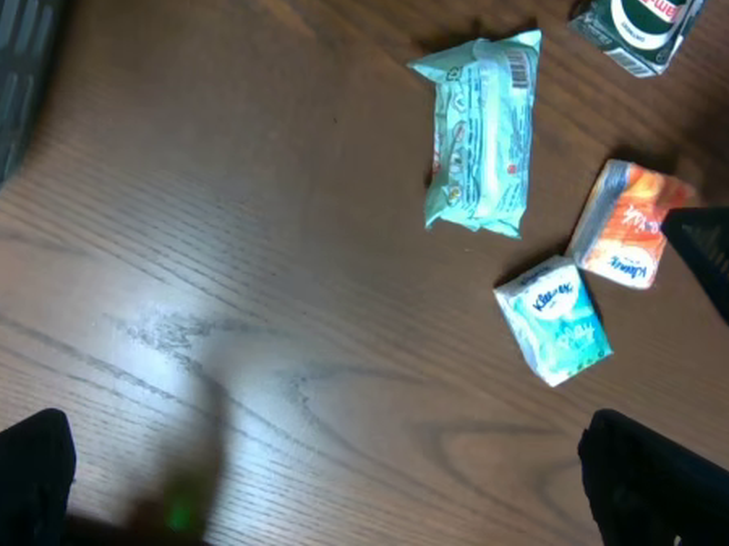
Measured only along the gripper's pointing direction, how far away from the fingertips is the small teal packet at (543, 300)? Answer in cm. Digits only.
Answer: 22.2
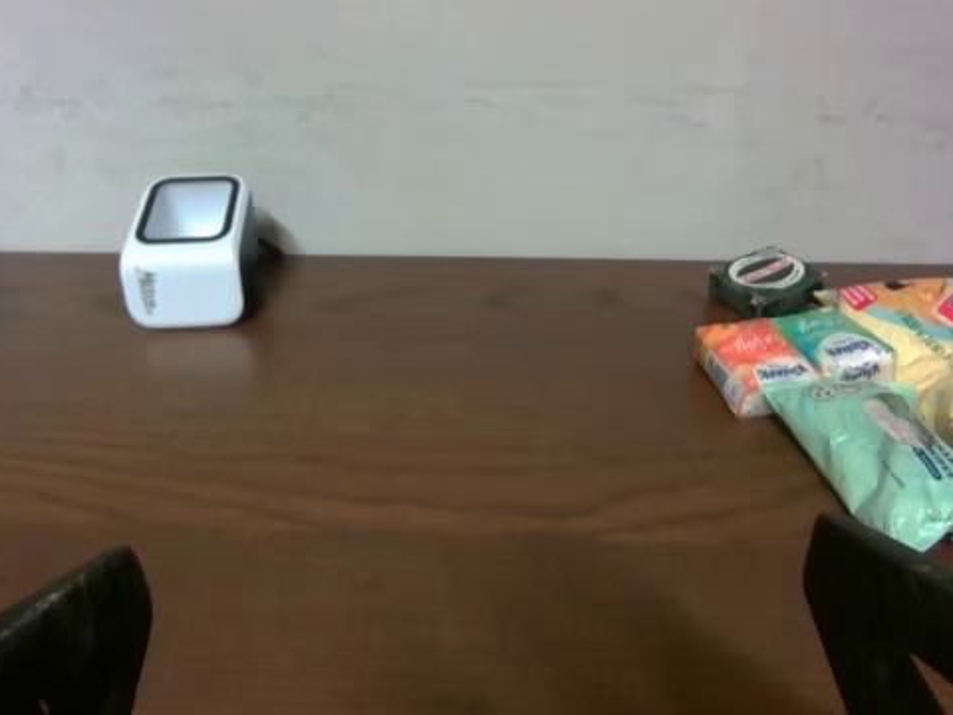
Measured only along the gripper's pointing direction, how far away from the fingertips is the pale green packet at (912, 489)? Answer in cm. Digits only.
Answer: 17.7
